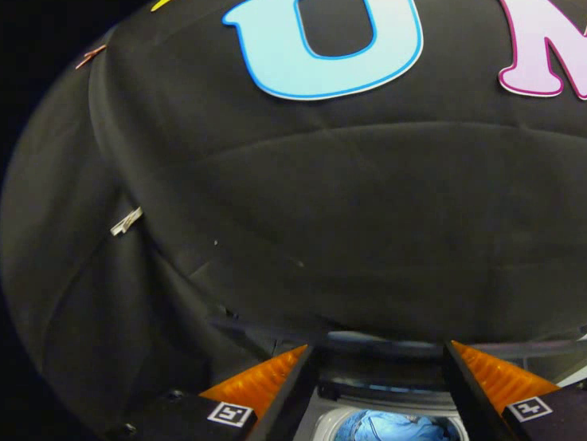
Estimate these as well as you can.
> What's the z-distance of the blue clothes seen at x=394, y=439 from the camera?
44.0cm
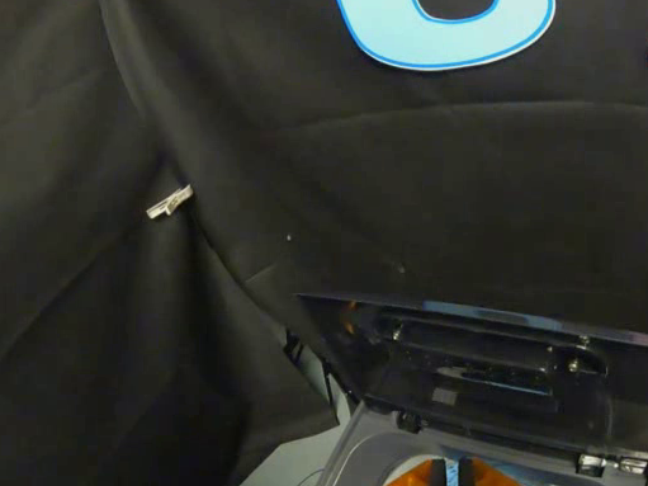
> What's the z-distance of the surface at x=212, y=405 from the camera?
101.7cm
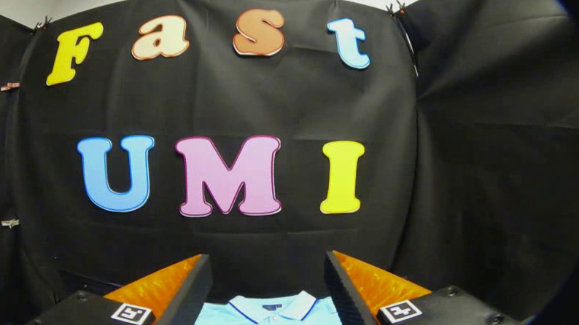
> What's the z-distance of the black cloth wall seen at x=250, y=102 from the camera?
79.3cm
